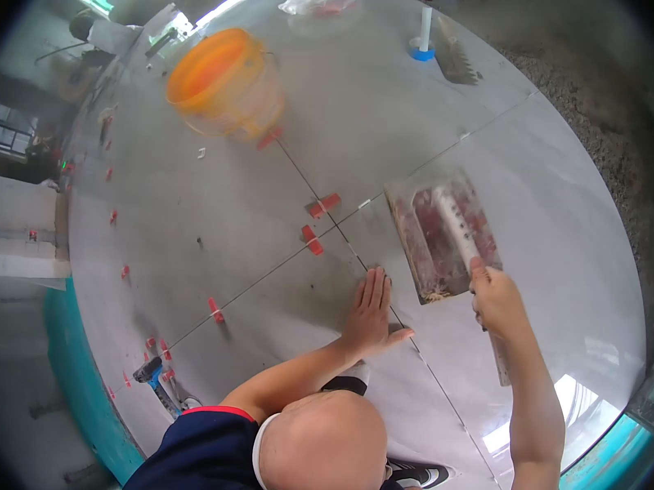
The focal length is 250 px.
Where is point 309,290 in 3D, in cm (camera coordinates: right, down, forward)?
(-3.9, 10.1, 55.1)

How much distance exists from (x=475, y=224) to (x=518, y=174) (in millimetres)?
259

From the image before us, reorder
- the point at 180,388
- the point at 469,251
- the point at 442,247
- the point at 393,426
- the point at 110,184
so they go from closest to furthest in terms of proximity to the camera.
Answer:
the point at 469,251 < the point at 442,247 < the point at 393,426 < the point at 180,388 < the point at 110,184

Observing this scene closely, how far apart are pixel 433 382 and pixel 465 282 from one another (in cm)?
25.8

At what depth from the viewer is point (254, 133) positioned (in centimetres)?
58.2

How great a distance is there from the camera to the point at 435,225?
372 millimetres

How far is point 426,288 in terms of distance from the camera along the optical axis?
0.375 metres

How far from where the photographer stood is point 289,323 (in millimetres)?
551

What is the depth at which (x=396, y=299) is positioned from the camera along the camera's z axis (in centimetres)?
49.7

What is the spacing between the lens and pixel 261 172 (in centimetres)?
60.8

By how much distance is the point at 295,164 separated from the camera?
58.4 cm

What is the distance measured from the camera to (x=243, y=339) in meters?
0.574

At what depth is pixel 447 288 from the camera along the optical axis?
0.366 m

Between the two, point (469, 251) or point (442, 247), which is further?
point (442, 247)

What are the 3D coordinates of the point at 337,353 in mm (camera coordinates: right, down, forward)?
(18, 188, 409)

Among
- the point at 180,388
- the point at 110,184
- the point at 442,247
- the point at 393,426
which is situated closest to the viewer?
the point at 442,247

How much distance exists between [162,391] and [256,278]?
47.4cm

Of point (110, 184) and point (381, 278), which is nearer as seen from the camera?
point (381, 278)

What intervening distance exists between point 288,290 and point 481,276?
15.89 inches

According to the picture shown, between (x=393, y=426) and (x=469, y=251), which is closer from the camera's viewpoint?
(x=469, y=251)

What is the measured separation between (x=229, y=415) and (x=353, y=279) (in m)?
0.383

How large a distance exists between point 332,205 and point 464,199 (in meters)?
0.285

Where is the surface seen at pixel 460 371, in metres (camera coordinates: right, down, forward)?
(0.295, 0.276, 0.445)
